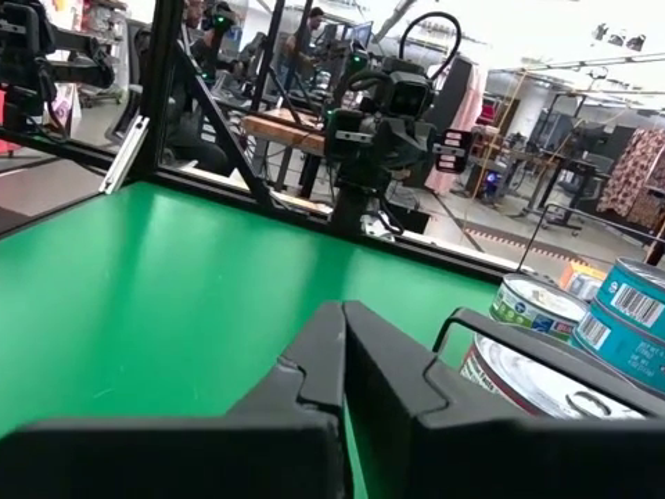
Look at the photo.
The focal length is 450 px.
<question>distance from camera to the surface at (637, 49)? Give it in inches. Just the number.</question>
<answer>185.7</answer>
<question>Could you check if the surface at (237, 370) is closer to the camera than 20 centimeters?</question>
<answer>nope</answer>
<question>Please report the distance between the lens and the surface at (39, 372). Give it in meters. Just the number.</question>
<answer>0.294</answer>
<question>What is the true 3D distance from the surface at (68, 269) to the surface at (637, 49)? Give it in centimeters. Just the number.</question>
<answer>573.9</answer>
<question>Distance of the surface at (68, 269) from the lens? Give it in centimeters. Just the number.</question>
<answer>42.1</answer>
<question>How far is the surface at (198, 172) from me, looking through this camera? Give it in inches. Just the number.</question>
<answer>31.9</answer>
